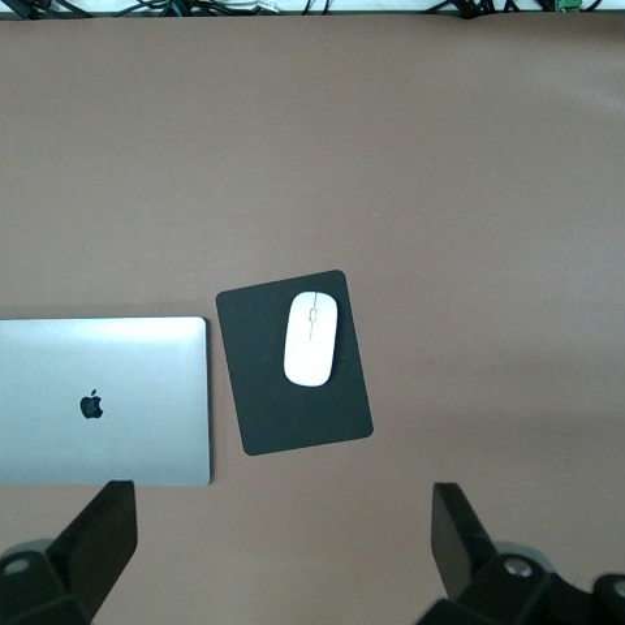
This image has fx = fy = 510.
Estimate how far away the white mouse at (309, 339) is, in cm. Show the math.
Real size ≈ 11.5 cm
Endpoints: (305, 386), (315, 291)
Size in the image = √((315 − 305)² + (386 − 291)²) = 96 px
Distance from the camera = focal length × real size ÷ size in the image = 510 × 11.5 ÷ 96 = 61.1 cm
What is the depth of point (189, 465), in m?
0.63
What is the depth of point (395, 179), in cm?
61.3
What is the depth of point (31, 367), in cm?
64.3
